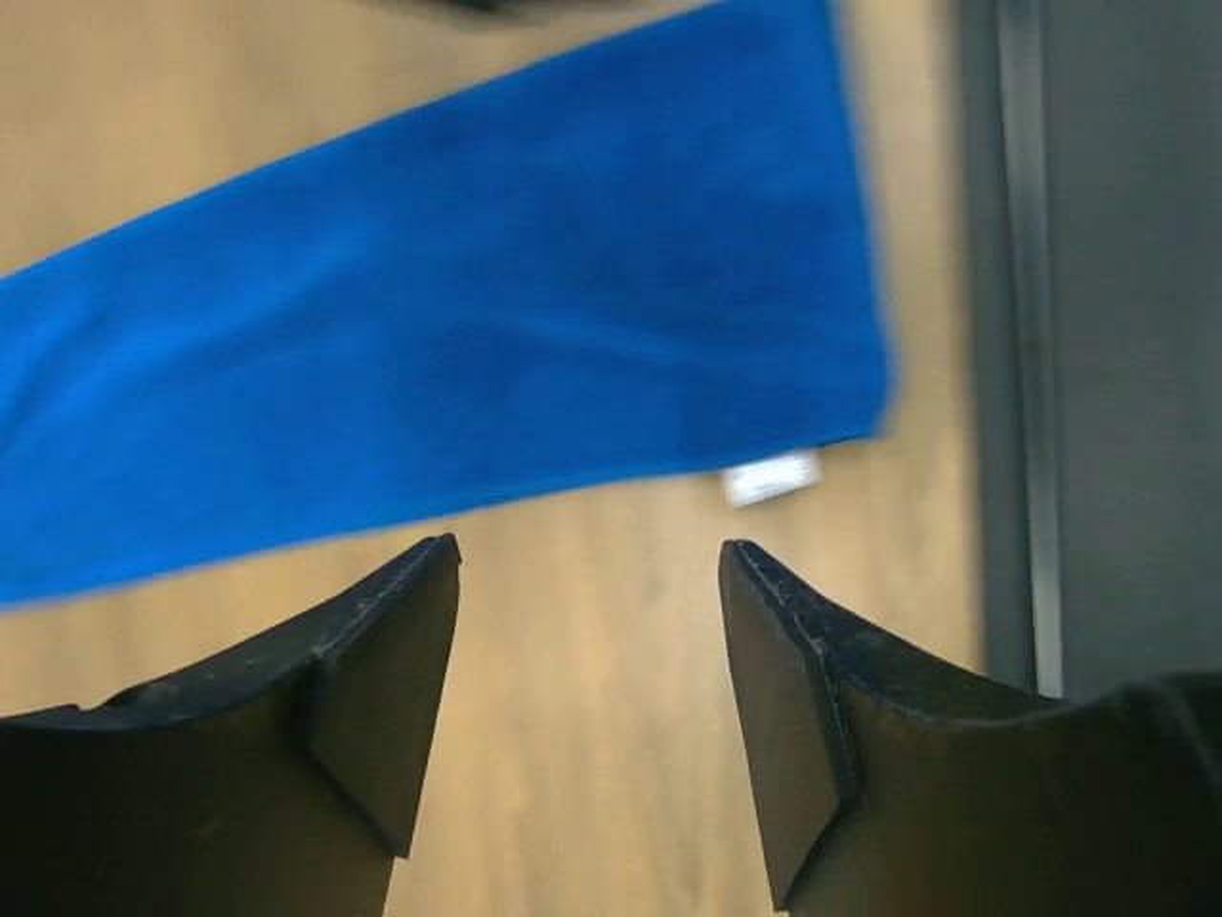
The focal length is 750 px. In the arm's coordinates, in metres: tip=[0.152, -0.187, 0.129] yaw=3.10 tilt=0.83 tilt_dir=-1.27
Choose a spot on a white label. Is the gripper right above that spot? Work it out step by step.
White label: pixel (770, 478)
Going straight down, the gripper lands at: (718, 476)
Gap right in the picture ≈ 0.018 m
Gap up in the picture ≈ 0.000 m
Picture right, in the arm's axes = (cos(yaw), sin(yaw)) = (cos(3.10), sin(3.10)) = (-0.999, 0.042)
Picture up, in the arm's axes = (-sin(yaw), cos(yaw)) = (-0.042, -0.999)
Move = gap right × picture right + gap up × picture up = 0.018 × (-0.999, 0.042) + 0.000 × (-0.042, -0.999) = (-0.018, 0.001) m
Goal = tip + move = (0.152, -0.187) + (-0.018, 0.001) = (0.134, -0.186) m
Distance to move = √((-0.018)² + 0.001²) = 0.018 m
Lined up (within 0.02 m)? 0.018 < 0.02, so yes
